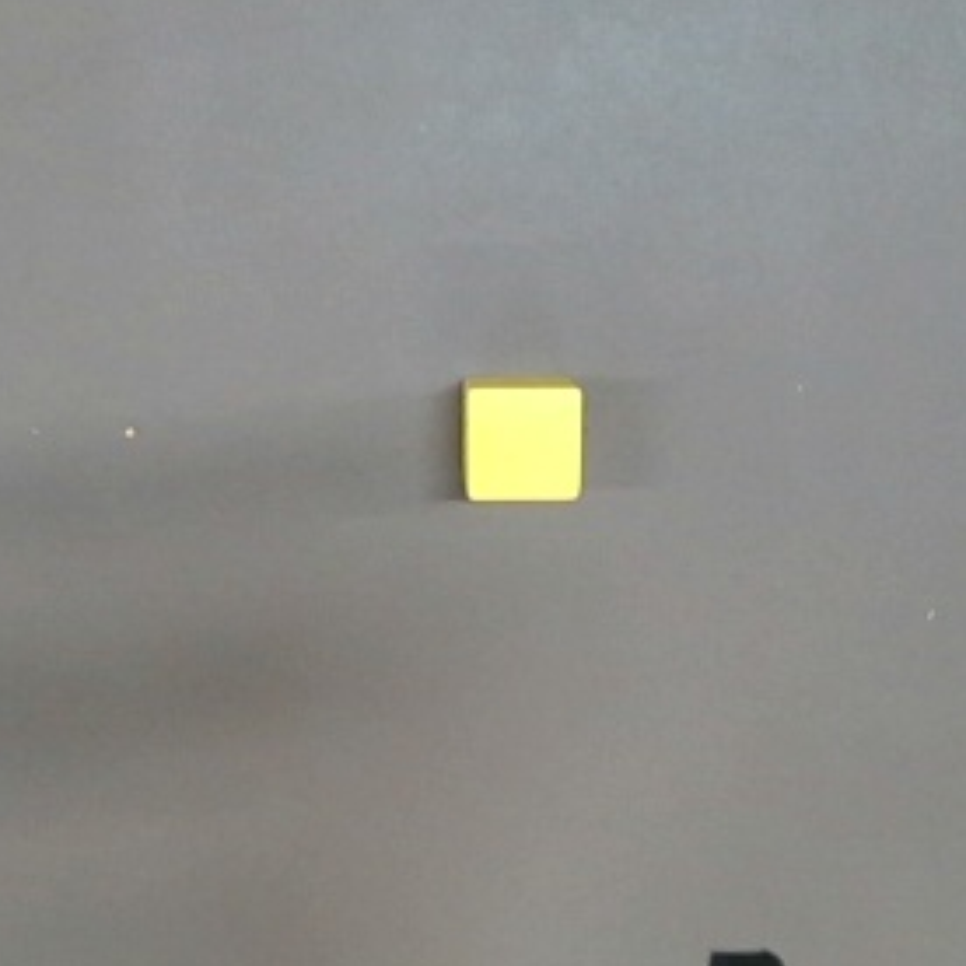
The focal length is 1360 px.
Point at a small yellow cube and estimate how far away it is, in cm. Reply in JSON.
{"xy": [519, 421], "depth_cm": 58.9}
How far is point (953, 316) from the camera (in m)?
0.622
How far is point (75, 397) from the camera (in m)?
0.637
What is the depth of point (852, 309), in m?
0.622
